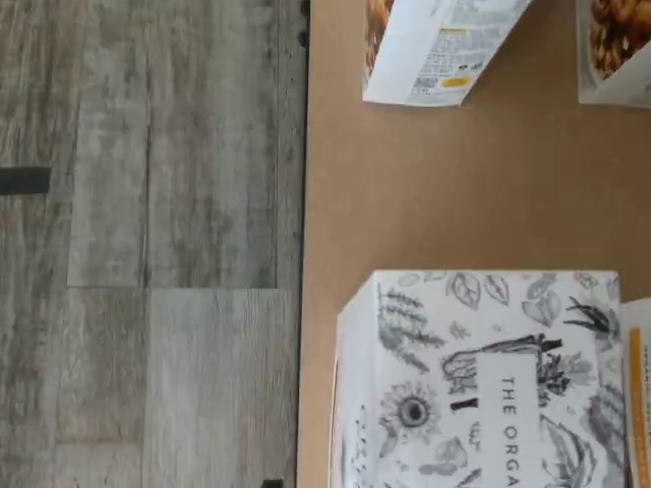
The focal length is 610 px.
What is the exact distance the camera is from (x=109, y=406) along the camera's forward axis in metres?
0.390

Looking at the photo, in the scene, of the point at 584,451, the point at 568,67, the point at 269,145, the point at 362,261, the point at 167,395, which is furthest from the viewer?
the point at 269,145

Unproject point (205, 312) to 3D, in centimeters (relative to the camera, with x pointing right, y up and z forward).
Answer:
(-8.4, -3.8, 40.4)

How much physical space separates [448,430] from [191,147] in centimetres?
32.3

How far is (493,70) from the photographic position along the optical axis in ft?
1.194

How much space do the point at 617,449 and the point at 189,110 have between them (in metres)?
0.356

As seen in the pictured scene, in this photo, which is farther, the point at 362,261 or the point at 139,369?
the point at 139,369

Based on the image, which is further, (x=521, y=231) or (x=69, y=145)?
(x=69, y=145)

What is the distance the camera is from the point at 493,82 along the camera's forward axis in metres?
0.362

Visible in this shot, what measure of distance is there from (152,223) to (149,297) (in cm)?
5.0

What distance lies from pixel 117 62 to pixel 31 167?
9.3 cm

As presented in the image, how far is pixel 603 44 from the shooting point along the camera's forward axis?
0.334 metres

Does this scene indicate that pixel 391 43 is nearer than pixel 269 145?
Yes

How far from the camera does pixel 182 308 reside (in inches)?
15.88

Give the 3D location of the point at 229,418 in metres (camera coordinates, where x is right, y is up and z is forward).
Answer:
(-0.067, -0.105, 0.394)

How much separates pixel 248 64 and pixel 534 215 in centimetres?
22.3

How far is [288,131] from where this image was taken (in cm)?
42.9

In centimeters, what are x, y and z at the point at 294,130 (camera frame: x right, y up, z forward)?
(-2.8, 8.7, 42.9)

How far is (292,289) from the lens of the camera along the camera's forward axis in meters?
0.411

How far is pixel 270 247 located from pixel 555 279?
0.906ft

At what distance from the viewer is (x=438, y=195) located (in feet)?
1.148

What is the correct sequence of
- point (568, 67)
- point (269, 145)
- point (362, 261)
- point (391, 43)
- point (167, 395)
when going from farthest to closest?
point (269, 145) → point (167, 395) → point (568, 67) → point (362, 261) → point (391, 43)

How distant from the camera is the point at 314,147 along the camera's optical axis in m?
0.352
